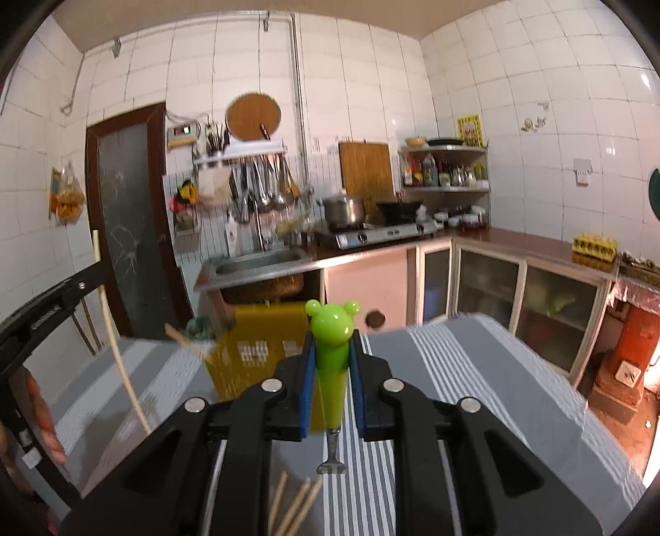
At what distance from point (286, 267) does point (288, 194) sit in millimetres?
624

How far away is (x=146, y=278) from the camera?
1.401 m

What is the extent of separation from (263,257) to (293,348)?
1.147 m

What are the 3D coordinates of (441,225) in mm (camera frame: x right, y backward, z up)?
(841, -1780, 346)

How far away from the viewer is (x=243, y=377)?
0.284 metres

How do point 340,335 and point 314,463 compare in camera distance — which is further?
point 314,463

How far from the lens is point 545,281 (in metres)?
0.987

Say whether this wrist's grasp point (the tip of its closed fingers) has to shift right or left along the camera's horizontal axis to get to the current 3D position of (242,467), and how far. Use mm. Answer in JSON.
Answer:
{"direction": "left", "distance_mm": 21}

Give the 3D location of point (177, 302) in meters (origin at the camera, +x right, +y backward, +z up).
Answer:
(-1.044, -1.506, -0.213)

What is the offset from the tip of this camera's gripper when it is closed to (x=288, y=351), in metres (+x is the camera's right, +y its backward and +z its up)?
(-0.063, -0.227, -0.082)

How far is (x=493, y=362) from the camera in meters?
0.371

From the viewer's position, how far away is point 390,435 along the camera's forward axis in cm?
6.3

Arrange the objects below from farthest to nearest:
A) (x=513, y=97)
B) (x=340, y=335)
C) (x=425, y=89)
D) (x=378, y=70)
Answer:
(x=425, y=89) → (x=378, y=70) → (x=513, y=97) → (x=340, y=335)

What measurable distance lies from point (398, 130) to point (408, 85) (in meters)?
0.537

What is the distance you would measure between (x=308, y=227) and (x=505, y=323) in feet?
4.679

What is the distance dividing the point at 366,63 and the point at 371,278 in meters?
1.792

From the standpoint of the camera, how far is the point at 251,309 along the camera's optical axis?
34.9cm

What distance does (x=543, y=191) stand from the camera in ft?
4.094

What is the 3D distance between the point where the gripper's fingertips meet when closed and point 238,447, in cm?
8.5

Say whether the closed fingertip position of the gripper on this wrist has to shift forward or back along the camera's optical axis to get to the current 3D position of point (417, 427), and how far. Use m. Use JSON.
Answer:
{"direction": "back", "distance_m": 0.074}

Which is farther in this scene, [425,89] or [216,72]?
[425,89]

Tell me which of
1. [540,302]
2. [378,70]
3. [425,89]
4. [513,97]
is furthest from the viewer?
[425,89]

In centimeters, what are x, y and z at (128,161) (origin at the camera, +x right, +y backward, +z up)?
(-133.2, -115.7, 72.4)

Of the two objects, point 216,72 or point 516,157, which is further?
point 516,157

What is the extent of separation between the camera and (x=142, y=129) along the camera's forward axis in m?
1.136

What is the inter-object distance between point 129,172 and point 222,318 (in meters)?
1.177

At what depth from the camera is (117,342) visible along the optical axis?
20.74 inches
